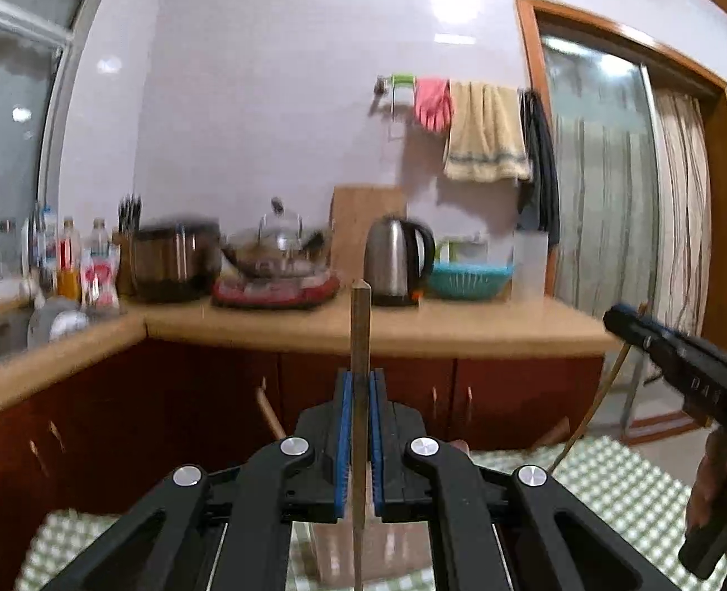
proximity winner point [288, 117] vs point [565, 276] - Point [288, 117]
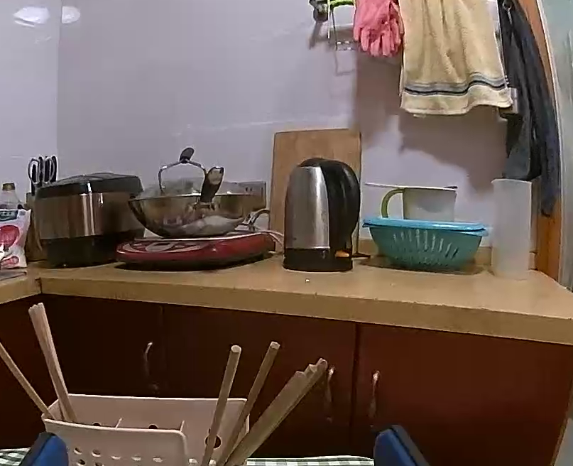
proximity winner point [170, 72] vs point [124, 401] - Point [124, 401]
